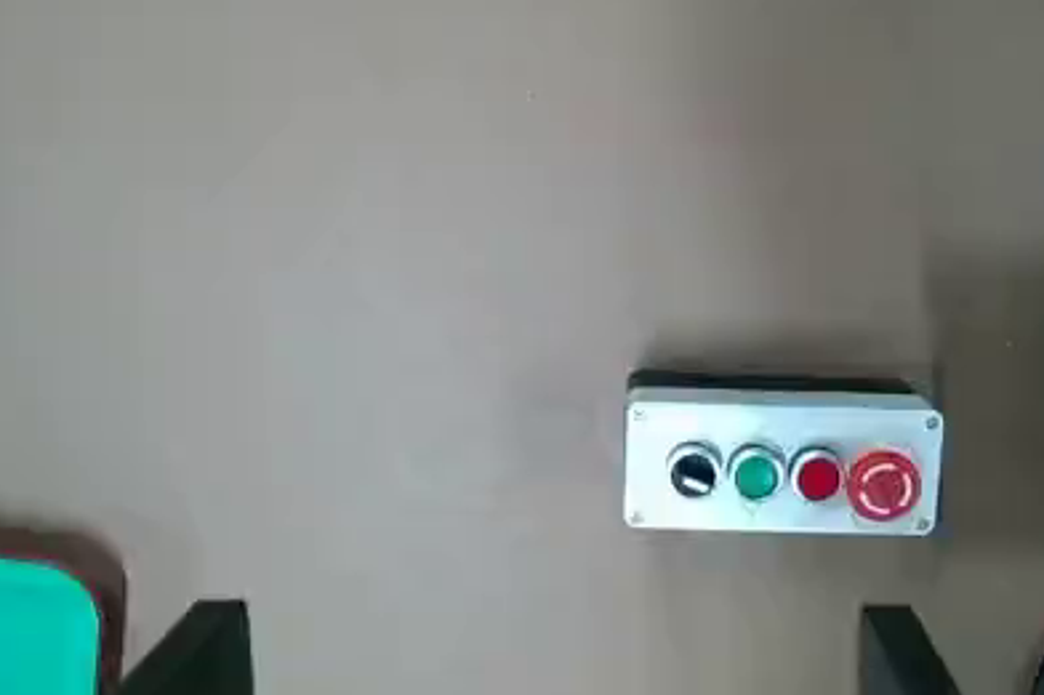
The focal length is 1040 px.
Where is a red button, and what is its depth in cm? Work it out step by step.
Position in the image: (882, 477)
Edges: (850, 485), (920, 485)
Span in pixels = 920 - 850 = 70 px
Physical span: about 3.6 cm
Distance = focal length * physical span / span in pixels = 1040 * 3.6 / 70 = 53.5 cm
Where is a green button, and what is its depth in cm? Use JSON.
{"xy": [757, 472], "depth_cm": 54.8}
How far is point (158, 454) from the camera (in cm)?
62.2
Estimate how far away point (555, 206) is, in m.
0.602
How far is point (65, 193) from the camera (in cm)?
59.8
